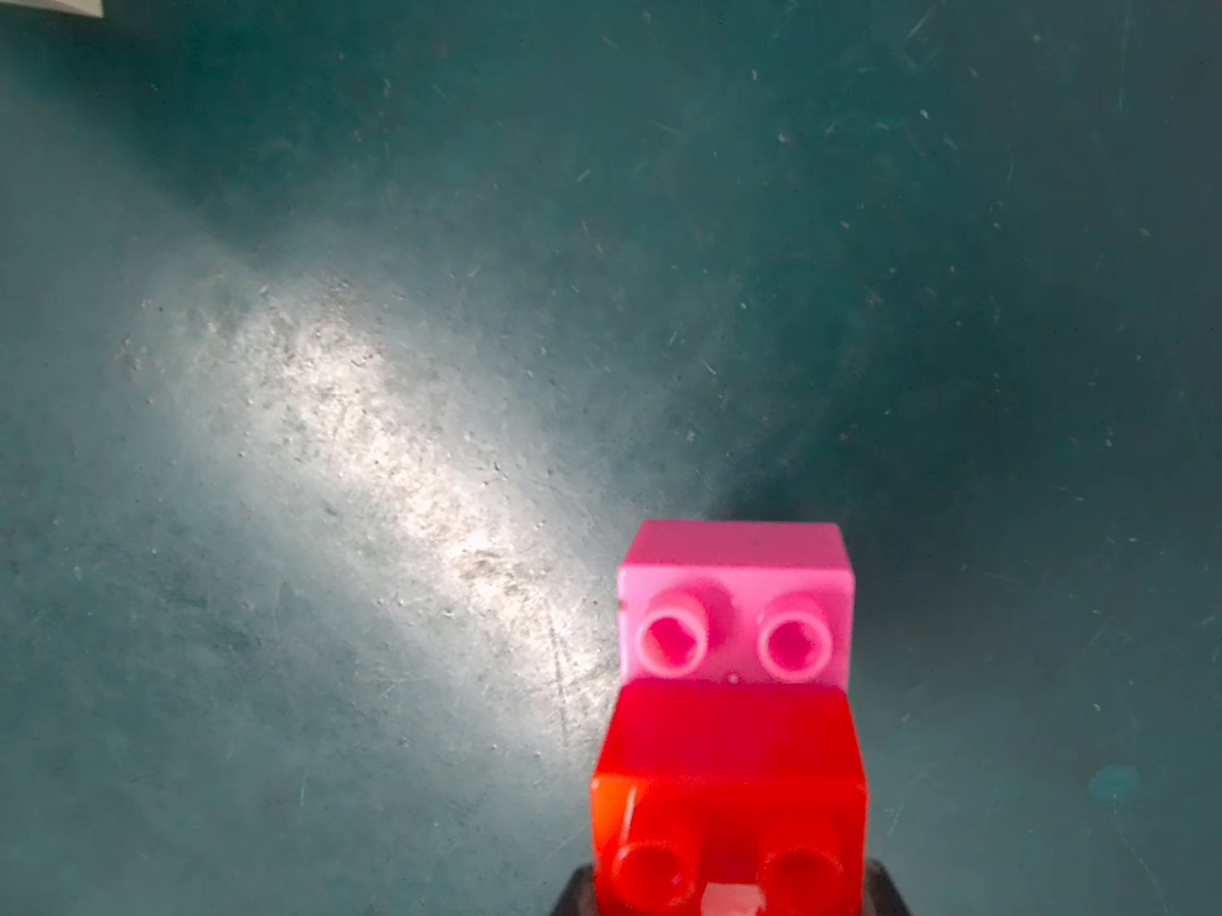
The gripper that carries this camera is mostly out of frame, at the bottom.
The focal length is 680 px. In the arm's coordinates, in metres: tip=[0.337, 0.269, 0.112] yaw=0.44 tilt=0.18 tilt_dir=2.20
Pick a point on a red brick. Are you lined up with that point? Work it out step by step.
Red brick: at (726, 818)
Where the gripper would land: (711, 909)
Offset right in the image ≈ 0.001 m
Offset up in the image ≈ 0.024 m
Image right, in the arm's axes = (cos(yaw), sin(yaw)) = (cos(0.44), sin(0.44)) = (0.905, 0.426)
Image up, in the arm's axes = (-sin(yaw), cos(yaw)) = (-0.426, 0.905)
Move = offset right · image right + offset up · image up = 0.001 · (0.905, 0.426) + 0.024 · (-0.426, 0.905) = (-0.009, 0.022) m
New position = tip + move = (0.337, 0.269) + (-0.009, 0.022) = (0.328, 0.291) m
Distance to move = √((-0.009)² + 0.022²) = 0.024 m
Lined up (within 0.02 m)? 0.024 ≥ 0.02, so no
